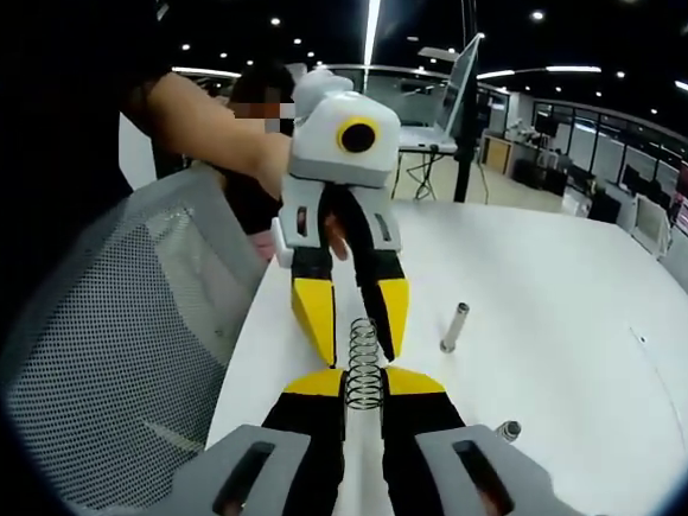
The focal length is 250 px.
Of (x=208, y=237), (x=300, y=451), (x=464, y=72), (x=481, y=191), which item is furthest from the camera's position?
(x=481, y=191)

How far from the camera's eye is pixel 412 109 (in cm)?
469.0

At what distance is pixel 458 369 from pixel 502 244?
0.304 metres

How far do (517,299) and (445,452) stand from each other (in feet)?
1.035

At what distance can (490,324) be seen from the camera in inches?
9.77

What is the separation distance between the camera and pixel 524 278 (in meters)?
0.319

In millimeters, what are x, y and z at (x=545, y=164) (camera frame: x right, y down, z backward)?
(3827, -1830, -3438)

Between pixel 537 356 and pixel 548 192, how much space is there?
5.094 m

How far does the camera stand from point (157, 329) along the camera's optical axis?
177mm

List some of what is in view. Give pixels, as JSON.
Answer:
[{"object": "mesh chair", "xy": [121, 337]}]

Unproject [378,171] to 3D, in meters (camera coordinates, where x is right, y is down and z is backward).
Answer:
(0.025, -0.062, -0.172)

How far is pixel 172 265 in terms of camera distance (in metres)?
0.213

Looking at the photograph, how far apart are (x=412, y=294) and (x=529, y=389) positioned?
0.181 m

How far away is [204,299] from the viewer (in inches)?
9.46

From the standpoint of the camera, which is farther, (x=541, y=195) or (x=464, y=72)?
(x=541, y=195)

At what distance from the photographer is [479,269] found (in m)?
0.340

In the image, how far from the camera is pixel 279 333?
0.249 meters

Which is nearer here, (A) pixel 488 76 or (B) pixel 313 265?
(B) pixel 313 265
